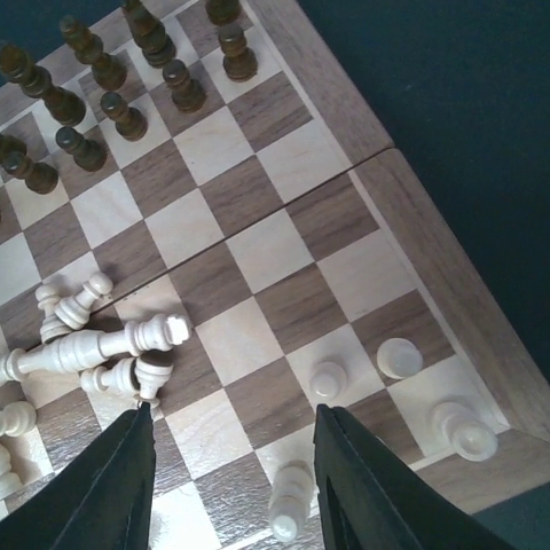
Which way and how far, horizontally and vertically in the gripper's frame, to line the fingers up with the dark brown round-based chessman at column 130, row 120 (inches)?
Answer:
left by 1.9 inches; up by 1.8 inches
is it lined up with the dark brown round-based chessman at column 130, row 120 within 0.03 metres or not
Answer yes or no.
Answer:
no
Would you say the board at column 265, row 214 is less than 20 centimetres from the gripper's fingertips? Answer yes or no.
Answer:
yes
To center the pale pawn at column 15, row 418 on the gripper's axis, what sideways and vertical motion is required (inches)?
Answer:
left by 3.9 inches; down by 3.0 inches
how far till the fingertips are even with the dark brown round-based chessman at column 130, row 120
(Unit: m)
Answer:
0.151 metres
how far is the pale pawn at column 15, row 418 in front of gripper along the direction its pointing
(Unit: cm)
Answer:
8.3 centimetres
